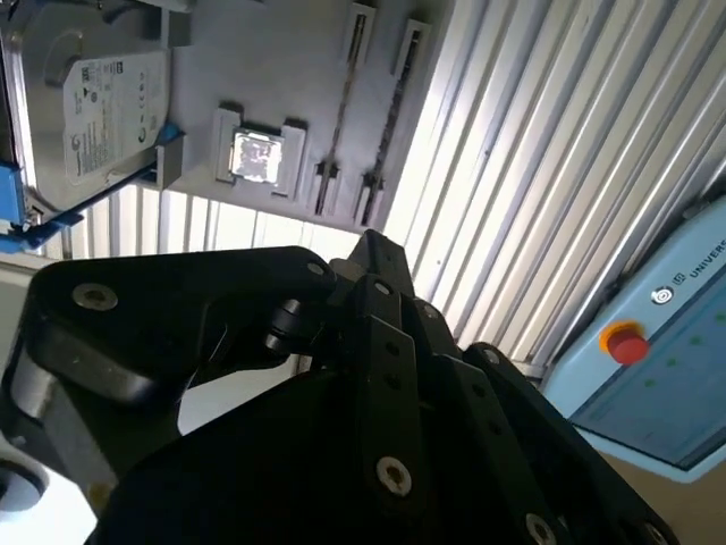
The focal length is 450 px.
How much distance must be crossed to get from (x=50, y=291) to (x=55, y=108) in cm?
17.5

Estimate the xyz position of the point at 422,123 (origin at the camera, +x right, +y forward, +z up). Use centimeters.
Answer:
(4.5, 33.1, 11.0)

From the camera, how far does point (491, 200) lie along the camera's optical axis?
1.180ft

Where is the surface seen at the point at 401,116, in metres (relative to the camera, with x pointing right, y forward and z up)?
(0.028, 0.321, 0.111)

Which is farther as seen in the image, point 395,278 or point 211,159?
point 211,159

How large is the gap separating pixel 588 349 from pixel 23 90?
16.66 inches

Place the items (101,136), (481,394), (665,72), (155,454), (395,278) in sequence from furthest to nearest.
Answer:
(665,72) > (101,136) > (395,278) > (481,394) > (155,454)

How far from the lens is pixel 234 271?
0.10 m

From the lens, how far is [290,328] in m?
0.11

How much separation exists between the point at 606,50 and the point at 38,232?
362mm

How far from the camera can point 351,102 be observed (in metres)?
0.32

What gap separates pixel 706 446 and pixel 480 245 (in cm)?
32.7

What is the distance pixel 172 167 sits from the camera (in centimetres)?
32.3

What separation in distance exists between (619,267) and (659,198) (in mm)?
65

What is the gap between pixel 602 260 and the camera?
0.39 metres

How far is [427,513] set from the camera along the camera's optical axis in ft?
0.20

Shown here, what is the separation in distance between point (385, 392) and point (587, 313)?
390mm

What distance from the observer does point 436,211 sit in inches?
14.36

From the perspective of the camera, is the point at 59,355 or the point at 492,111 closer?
the point at 59,355

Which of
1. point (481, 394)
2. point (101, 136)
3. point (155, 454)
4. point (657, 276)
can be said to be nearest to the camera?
point (155, 454)

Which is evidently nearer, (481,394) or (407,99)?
(481,394)

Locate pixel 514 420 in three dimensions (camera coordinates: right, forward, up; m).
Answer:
(0.035, 0.102, -0.034)

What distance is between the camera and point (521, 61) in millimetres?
310
